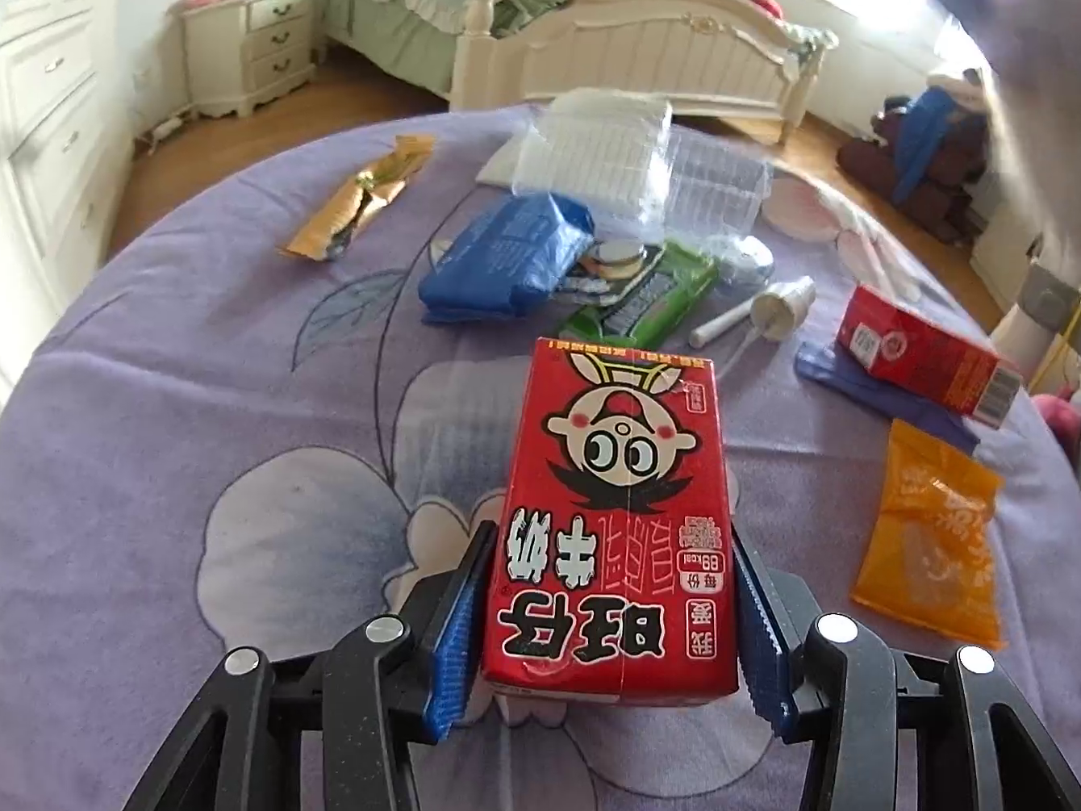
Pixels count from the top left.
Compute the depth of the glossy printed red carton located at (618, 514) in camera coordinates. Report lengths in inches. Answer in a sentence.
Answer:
From the lens, the glossy printed red carton located at (618, 514) is about 3.9 inches away.
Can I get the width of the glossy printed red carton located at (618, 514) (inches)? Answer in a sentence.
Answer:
The real-world width of the glossy printed red carton located at (618, 514) is close to 1.9 inches.
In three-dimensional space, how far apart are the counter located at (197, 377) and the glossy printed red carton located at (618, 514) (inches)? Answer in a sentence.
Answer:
Going straight from the counter located at (197, 377) to the glossy printed red carton located at (618, 514) covers 6.0 inches.
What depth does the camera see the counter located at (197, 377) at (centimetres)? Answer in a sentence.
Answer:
The camera is separated from the counter located at (197, 377) by 13.2 centimetres.
